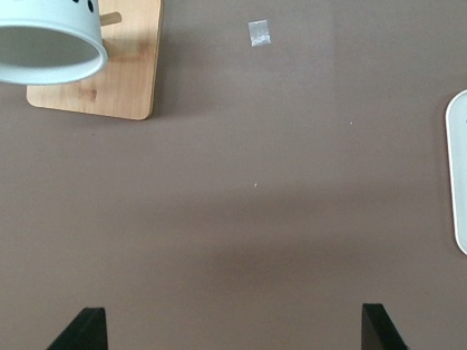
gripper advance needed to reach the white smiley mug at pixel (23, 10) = 107 mm
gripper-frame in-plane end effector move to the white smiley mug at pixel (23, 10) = left 135 mm and up 139 mm
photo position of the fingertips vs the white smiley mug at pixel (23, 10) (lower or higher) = lower
